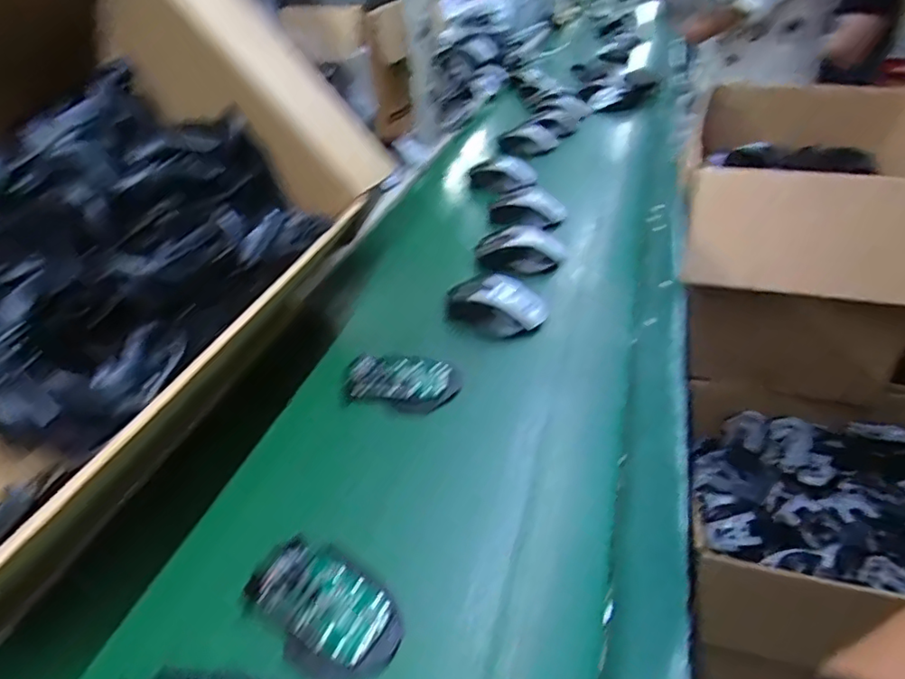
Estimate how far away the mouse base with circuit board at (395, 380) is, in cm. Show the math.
Edges: (345, 373), (458, 392)
Real span ≈ 11.9 cm
Apparent span = √((458 − 345)² + (392 − 373)²) = 115 px
Focal length ≈ 570 px
Depth = focal length × real span / apparent span = 570 × 11.9 / 115 = 59.0 cm
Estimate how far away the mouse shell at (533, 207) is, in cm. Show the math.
Edges: (489, 207), (567, 213)
Real span ≈ 12.0 cm
Apparent span = √((567 − 489)² + (213 − 207)²) = 78 px
Depth = focal length × real span / apparent span = 570 × 12.0 / 78 = 87.7 cm
